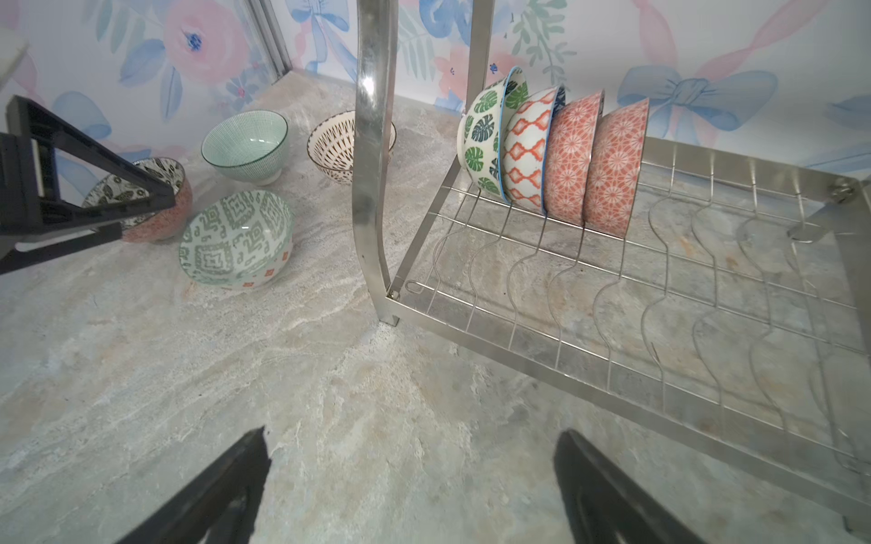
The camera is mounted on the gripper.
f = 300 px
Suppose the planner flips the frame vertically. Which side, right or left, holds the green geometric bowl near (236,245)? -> left
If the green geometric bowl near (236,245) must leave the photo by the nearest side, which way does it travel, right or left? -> left
